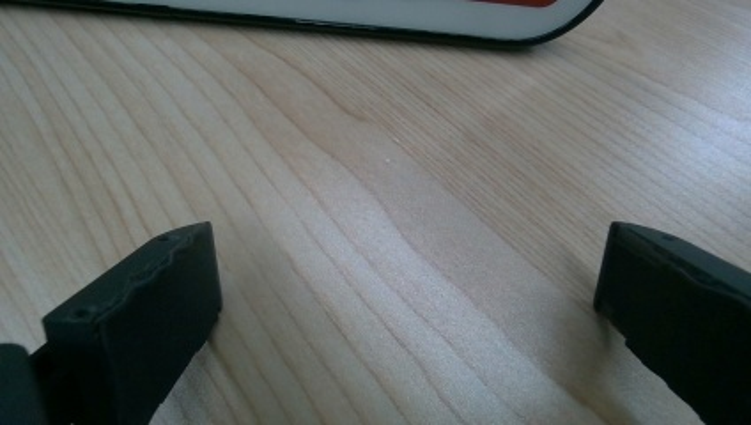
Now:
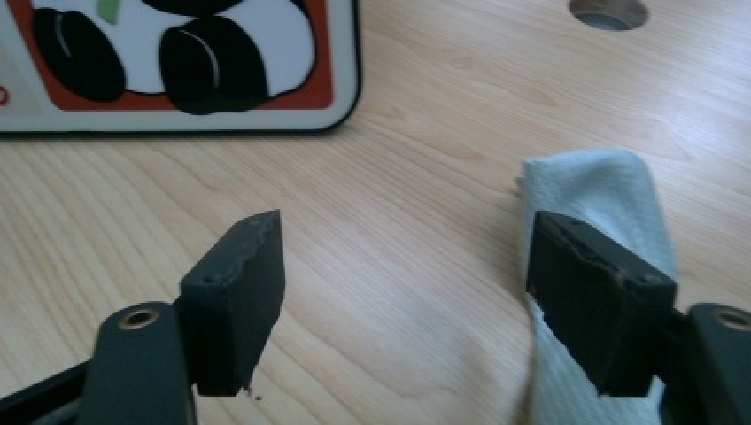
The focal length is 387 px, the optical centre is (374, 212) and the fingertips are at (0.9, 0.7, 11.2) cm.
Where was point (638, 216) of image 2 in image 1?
out of view
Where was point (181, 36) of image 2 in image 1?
out of view
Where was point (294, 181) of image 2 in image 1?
[483, 121]
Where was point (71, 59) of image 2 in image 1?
out of view
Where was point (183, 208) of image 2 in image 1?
[311, 138]
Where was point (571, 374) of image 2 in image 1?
out of view
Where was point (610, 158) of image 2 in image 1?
out of view
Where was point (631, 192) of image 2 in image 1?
out of view
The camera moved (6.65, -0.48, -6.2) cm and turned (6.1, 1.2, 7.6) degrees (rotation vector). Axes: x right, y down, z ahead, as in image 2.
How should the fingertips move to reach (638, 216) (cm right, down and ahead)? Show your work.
Match in image 1: out of view, so can't triangulate
Depth ≈ 14.6 cm
Right of the camera = (x − centre x) × depth ÷ focal length = (638 − 374) × 14.6 ÷ 387 = 10.0 cm
Down from the camera = (y − centre y) × depth ÷ focal length = (216 − 212) × 14.6 ÷ 387 = 0.2 cm
From the fingertips = (right, down, depth) − fingertips = (10.0, 0.2, 14.6) − (0.9, 0.7, 11.2) = (9.1, -0.5, 3.4) cm
Between the fingers? no
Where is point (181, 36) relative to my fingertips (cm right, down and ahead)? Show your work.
Match in image 1: out of view, so can't triangulate
Depth ≈ 17.3 cm
Right of the camera ≈ -8.7 cm
Down from the camera ≈ -8.0 cm
From the fingertips = (right, down, depth) − fingertips = (-8.7, -8.0, 17.3) − (0.9, 0.7, 11.2) = (-9.6, -8.7, 6.1) cm
Between the fingers? no
